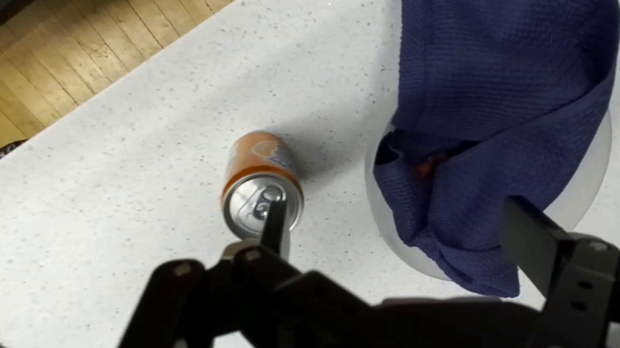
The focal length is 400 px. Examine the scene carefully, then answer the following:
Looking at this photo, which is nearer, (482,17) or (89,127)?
(482,17)

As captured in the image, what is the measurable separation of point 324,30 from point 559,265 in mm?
269

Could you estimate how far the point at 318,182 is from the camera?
1.247 ft

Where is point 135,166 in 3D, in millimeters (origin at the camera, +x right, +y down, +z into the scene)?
(-152, -7, 350)

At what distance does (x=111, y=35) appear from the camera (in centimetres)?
106.7

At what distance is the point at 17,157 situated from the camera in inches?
13.06

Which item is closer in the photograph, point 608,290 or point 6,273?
point 608,290

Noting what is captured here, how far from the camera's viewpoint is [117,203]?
14.10 inches

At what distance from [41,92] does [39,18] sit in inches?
7.62

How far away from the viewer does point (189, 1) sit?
1060 millimetres

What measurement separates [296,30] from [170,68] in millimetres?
108

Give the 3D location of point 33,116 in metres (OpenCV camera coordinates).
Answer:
(-0.761, -0.159, 1.114)

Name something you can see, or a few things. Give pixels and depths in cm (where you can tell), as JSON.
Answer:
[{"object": "bowl", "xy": [587, 195], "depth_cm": 34.7}, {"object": "towel", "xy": [501, 88]}]

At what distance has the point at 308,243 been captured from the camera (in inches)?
15.81

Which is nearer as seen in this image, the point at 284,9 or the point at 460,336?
the point at 460,336

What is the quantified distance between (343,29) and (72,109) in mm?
1039

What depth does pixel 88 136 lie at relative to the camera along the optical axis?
336mm

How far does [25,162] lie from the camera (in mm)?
335
